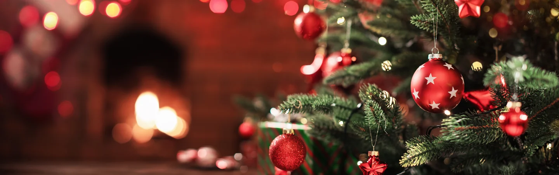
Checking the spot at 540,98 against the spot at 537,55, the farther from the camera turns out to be the spot at 537,55.
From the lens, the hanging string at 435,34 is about 72.8 centimetres away.
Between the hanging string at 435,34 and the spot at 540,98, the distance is 14.1 centimetres.
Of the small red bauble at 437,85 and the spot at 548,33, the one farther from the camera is the spot at 548,33.
